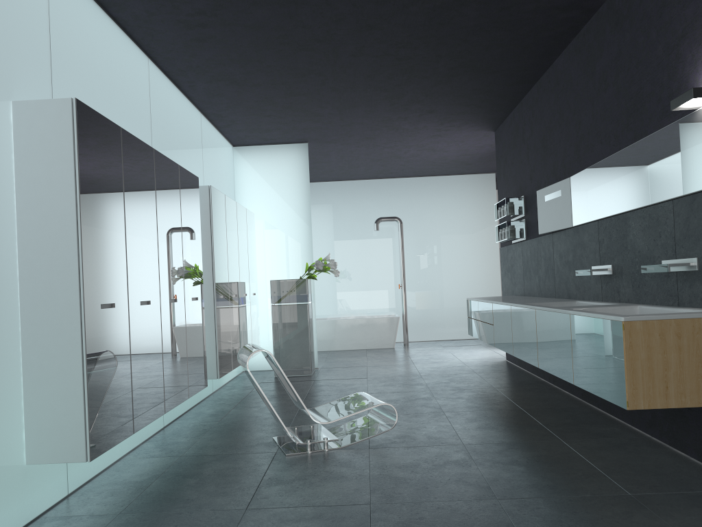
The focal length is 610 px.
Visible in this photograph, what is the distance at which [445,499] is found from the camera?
12.4ft

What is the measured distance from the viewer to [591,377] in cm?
420

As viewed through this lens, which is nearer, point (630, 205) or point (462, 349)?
point (630, 205)

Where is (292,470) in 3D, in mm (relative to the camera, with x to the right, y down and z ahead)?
(-435, 1436, 4511)

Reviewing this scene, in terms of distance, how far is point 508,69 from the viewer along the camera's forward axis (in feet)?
23.3

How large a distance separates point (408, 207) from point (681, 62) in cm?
977

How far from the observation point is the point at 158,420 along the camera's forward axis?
600 centimetres

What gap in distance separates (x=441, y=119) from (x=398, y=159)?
286 cm

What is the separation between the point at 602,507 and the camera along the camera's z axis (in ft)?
11.5

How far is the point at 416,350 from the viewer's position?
12.2 meters

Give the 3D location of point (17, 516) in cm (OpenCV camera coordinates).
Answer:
(-196, 141, 357)

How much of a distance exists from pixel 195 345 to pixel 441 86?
4368mm

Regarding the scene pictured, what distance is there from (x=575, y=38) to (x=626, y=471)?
434 cm

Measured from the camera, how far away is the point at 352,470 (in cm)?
444

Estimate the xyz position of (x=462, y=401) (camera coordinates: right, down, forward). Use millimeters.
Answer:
(1249, 1392, 6814)

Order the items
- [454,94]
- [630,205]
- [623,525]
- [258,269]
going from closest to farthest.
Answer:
[623,525] → [630,205] → [454,94] → [258,269]

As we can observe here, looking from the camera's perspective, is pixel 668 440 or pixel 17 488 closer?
pixel 17 488

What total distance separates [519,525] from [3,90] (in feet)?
12.8

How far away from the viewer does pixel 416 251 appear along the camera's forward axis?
13.9m

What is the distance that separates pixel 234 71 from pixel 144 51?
1.02 m

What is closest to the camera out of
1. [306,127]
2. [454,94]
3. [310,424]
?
[310,424]

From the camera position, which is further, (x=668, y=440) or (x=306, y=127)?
(x=306, y=127)

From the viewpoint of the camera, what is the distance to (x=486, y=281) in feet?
45.6
